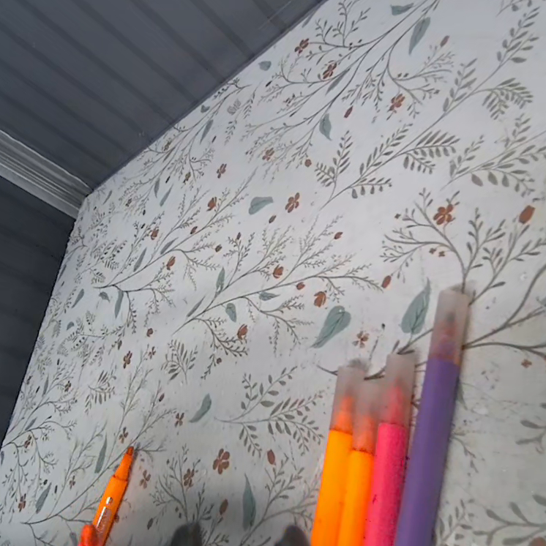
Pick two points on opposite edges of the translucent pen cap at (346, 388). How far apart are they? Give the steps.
True span ≈ 4.2 cm
Endpoints: (336, 429), (354, 360)
Span in the image = √((354 - 336)² + (429 - 360)²) = 71 px
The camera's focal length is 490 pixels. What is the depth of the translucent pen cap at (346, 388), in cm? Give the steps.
Distance from the camera = focal length · true span / span in the image = 490 · 4.2 / 71 = 29.0 cm
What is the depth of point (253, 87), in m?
0.56
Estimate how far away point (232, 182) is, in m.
0.50
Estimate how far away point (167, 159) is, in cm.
65.7
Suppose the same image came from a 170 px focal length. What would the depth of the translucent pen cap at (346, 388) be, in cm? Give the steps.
Distance from the camera = focal length · true span / span in the image = 170 · 4.2 / 71 = 10.1 cm
